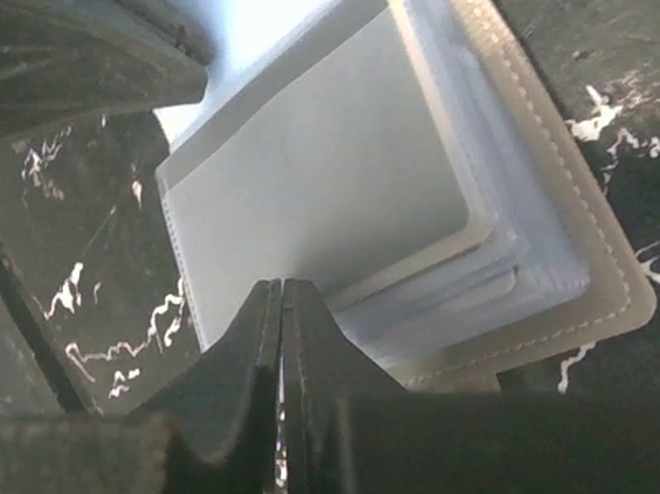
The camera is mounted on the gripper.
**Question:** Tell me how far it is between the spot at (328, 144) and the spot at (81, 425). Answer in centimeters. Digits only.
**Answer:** 12

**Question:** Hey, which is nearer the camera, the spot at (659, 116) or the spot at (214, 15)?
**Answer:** spot at (659, 116)

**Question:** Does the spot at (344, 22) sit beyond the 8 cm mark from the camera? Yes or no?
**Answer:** yes

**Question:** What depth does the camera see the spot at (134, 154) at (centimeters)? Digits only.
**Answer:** 22

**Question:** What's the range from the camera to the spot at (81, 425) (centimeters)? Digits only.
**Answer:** 3

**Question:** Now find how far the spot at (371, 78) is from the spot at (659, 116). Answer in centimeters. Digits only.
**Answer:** 5

